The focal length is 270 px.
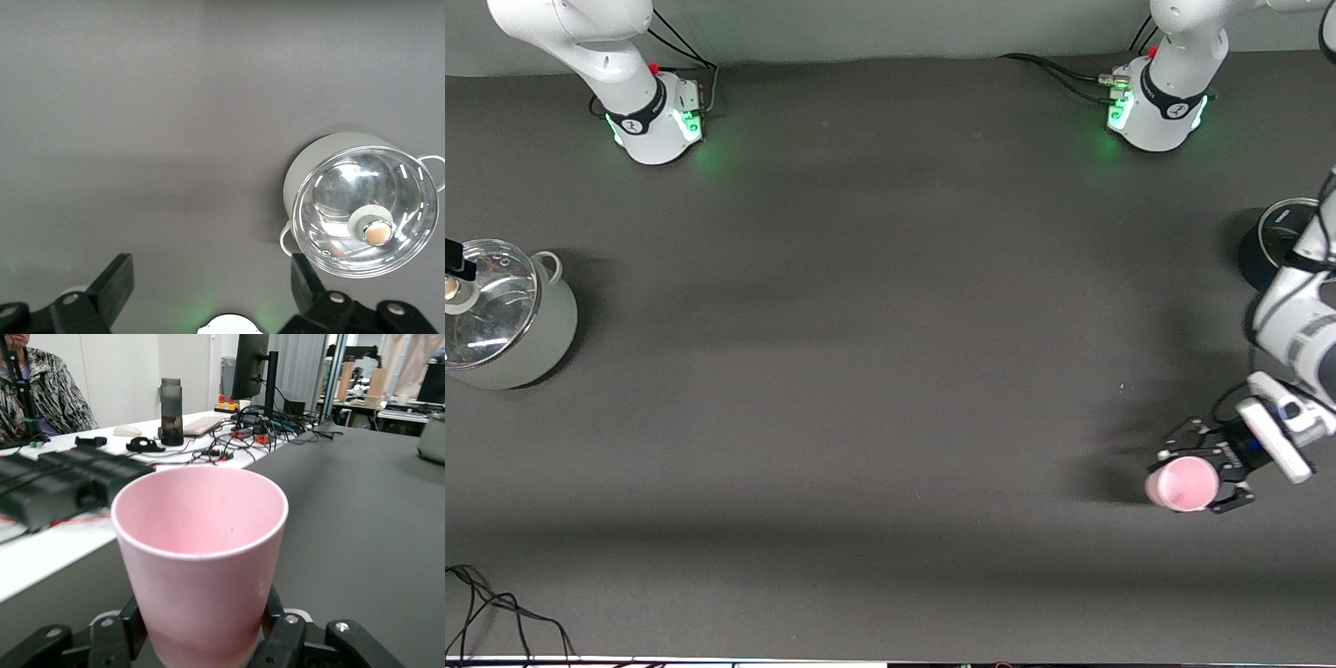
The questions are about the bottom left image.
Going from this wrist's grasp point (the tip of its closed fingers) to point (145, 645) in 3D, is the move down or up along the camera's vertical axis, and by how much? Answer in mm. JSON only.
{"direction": "down", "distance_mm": 72}

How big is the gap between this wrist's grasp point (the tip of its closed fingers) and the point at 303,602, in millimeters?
188

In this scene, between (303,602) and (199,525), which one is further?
(303,602)

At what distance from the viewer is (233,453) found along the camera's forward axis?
34.80 inches

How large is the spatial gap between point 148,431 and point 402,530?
0.964 meters

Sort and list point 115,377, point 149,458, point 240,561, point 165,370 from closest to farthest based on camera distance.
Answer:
point 240,561
point 149,458
point 115,377
point 165,370

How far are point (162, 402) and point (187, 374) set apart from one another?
6.098ft

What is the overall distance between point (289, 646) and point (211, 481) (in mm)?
79

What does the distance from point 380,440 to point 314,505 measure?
0.879 metres

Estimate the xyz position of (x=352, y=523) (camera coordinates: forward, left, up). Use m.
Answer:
(0.490, -0.234, -0.036)

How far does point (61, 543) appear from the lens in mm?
396

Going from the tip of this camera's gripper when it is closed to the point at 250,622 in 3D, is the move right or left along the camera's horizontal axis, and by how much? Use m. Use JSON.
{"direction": "right", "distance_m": 0.020}

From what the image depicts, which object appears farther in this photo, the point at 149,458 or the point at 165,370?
the point at 165,370

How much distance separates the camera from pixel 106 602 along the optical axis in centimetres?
29.6

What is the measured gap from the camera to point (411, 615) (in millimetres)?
305

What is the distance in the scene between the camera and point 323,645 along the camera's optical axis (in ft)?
0.336

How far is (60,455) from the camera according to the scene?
1.824 ft

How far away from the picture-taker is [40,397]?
4.112 ft

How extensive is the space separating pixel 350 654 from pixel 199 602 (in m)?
0.055

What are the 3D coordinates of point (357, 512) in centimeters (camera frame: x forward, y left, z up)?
(53.2, -26.4, -1.7)

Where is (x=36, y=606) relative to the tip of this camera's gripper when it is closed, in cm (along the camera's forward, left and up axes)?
(12.4, 19.3, -4.8)

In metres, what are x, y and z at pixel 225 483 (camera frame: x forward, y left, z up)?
(0.135, 0.000, 0.010)

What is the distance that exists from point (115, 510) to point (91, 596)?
0.259 metres

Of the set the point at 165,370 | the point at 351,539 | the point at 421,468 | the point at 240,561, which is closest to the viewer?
the point at 240,561

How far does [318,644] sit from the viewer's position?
10.4 cm

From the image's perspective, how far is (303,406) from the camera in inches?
55.28
